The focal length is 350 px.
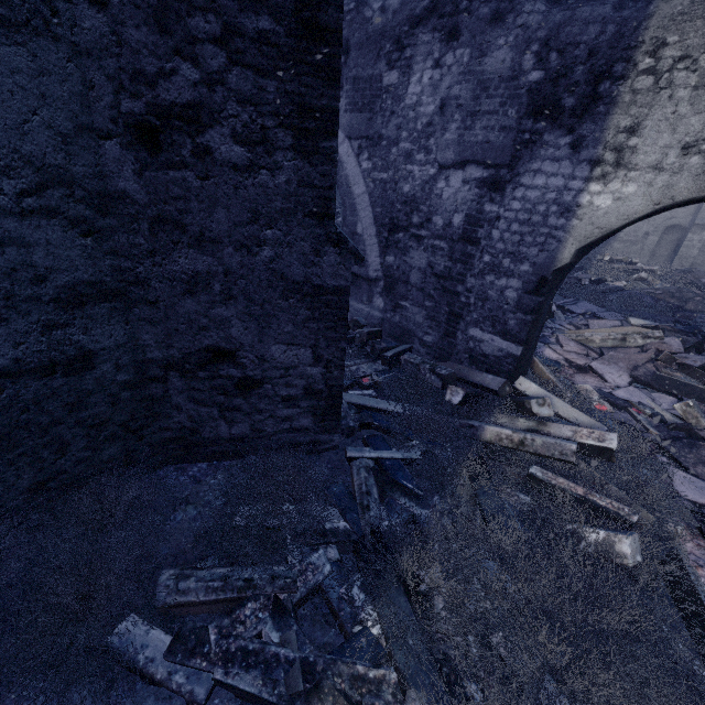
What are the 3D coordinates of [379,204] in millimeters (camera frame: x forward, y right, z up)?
(5148, 394, 2164)

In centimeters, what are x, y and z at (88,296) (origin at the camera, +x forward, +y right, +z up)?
(245, -183, 39)

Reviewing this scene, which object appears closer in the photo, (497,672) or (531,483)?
(497,672)

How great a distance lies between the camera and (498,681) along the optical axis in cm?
205

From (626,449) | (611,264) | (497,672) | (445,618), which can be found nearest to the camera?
(497,672)

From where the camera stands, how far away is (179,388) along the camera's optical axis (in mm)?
3115

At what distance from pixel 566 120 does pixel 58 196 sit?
4.27 m

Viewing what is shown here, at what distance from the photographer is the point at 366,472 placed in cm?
341

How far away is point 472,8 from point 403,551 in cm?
533

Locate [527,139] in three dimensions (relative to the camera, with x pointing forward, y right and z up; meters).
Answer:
(3.70, 1.83, 2.24)

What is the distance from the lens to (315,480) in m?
3.19

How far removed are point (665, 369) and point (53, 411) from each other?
804cm

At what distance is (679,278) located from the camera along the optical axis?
12.8 metres

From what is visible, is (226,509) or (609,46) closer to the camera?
(226,509)

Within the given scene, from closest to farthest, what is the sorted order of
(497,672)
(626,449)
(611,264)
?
(497,672) < (626,449) < (611,264)

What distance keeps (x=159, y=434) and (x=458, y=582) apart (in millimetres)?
2842

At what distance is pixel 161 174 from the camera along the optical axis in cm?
232

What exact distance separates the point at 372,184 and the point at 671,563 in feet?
17.2

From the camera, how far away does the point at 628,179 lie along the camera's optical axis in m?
3.25

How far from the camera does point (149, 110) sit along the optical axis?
2158mm

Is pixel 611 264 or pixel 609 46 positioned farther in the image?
pixel 611 264

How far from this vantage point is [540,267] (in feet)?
12.9

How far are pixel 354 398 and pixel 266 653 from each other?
8.99 ft
